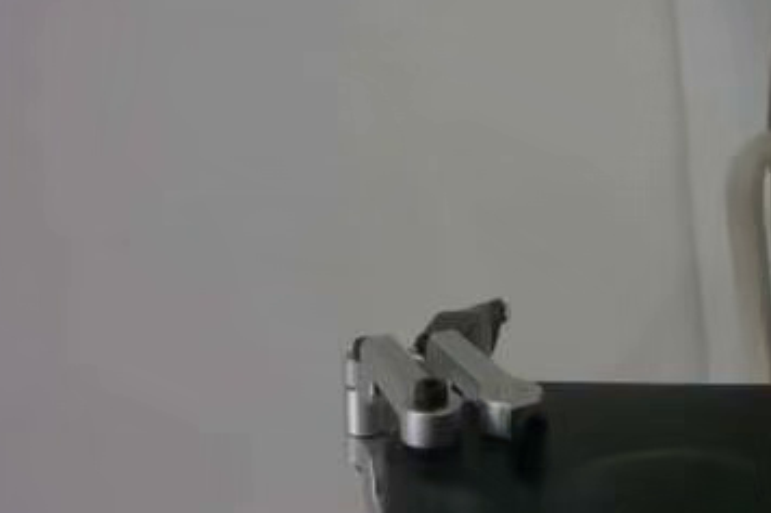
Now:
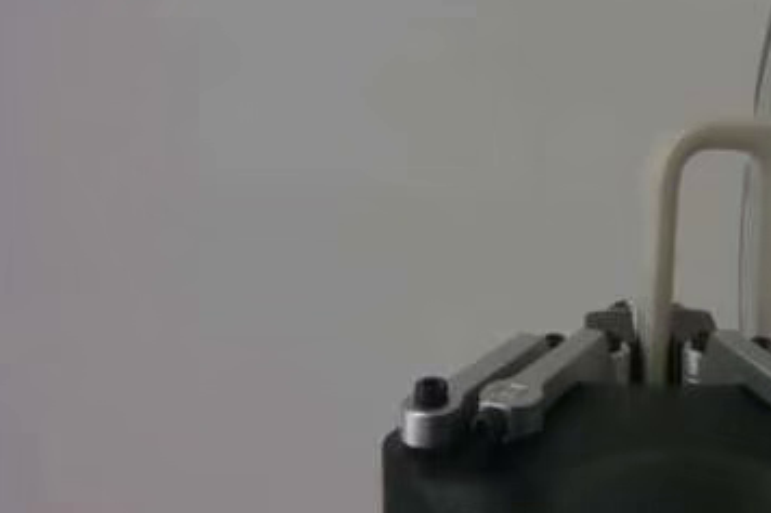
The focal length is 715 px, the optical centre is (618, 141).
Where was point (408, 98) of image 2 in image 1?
[17, 286]
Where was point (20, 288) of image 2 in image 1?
out of view
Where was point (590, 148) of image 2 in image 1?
[241, 321]
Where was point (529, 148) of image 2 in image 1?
[170, 328]
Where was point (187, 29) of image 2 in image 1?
out of view
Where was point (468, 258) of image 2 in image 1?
[103, 466]
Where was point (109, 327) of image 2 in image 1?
out of view
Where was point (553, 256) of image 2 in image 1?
[207, 450]
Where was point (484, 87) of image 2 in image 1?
[111, 265]
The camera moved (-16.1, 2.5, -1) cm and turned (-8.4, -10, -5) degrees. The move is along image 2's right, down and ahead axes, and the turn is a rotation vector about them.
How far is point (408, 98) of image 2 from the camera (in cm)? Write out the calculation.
Match in image 1: (17, 286)
Lens distortion: too large to triangulate
Estimated depth ~ 57.1 cm
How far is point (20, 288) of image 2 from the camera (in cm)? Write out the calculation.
Match in image 1: out of view, so can't triangulate
Estimated depth ~ 63.0 cm
